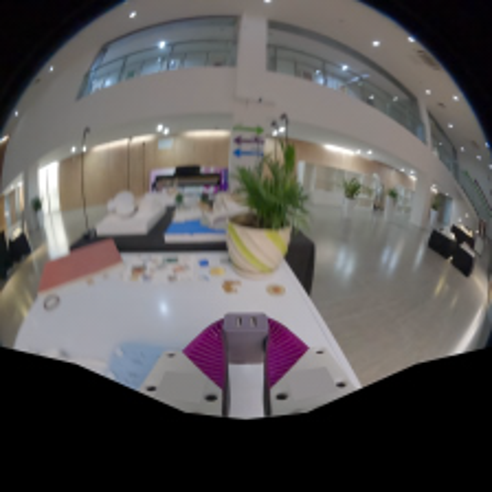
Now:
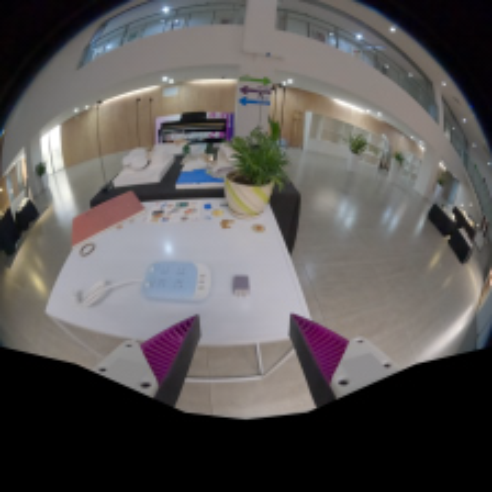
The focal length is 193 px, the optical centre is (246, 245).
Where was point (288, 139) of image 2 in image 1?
hidden
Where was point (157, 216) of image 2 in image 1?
[137, 273]
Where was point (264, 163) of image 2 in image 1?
[281, 198]
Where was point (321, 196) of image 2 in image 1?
[320, 249]
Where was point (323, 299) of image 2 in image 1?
hidden
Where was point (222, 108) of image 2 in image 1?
[216, 163]
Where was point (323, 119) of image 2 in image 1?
[316, 168]
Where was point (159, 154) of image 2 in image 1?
[148, 202]
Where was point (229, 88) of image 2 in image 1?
[223, 142]
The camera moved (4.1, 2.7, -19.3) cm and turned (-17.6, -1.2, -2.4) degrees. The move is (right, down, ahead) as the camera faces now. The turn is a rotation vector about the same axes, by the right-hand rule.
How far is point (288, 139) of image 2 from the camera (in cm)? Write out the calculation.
Same point in image 1: hidden, so can't triangulate
Depth by eye ≈ 506.2 cm
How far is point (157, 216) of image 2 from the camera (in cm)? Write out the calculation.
Same point in image 1: (137, 273)
Lens distortion: too large to triangulate
Depth by eye ≈ 70.8 cm
